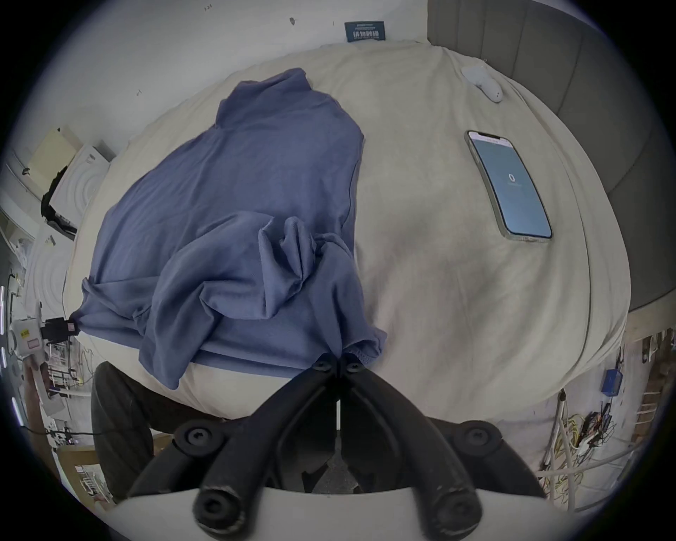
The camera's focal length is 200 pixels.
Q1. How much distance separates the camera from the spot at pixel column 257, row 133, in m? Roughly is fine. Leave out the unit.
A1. 0.22

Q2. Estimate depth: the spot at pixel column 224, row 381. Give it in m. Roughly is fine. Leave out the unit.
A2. 0.14

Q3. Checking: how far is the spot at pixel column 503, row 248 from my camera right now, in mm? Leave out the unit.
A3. 129

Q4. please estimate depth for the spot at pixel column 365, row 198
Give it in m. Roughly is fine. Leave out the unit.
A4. 0.16

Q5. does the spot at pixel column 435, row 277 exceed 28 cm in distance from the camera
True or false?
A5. false

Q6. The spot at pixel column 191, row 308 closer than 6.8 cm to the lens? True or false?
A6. false

